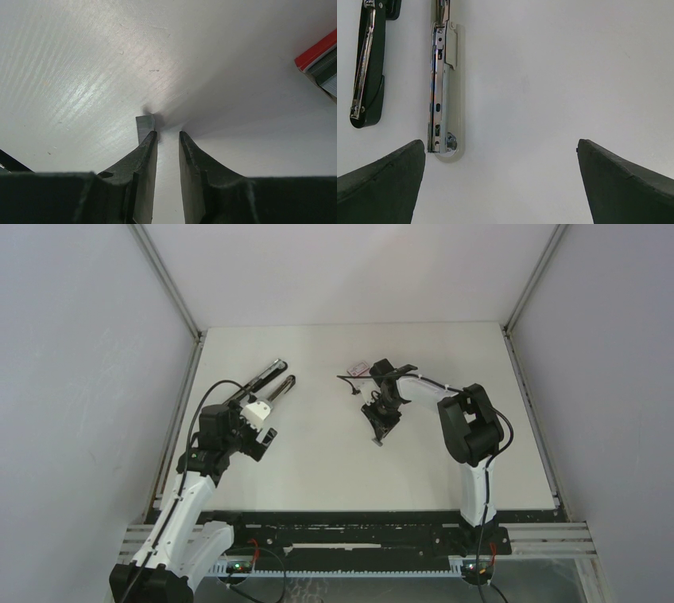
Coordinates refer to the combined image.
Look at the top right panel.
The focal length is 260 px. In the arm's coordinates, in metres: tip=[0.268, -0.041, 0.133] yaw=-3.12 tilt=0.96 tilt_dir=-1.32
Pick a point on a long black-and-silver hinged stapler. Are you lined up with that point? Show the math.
Long black-and-silver hinged stapler: at (374, 59)
Going straight down, the gripper lands at: (540, 136)
Error right in the image: about -0.188 m
Error up in the image: about 0.090 m
Image right, in the arm's axes = (cos(yaw), sin(yaw)) = (cos(-3.12), sin(-3.12)) = (-1.000, -0.022)
Image up, in the arm's axes = (-sin(yaw), cos(yaw)) = (0.022, -1.000)
Move = error right * image right + error up * image up = -0.188 * (-1.000, -0.022) + 0.090 * (0.022, -1.000) = (0.190, -0.086) m
Goal = tip + move = (0.268, -0.041) + (0.190, -0.086) = (0.458, -0.127) m
Distance to move = sqrt(0.190^2 + (-0.086)^2) = 0.209 m
Lined up (within 0.02 m)? 0.209 >= 0.02, so no
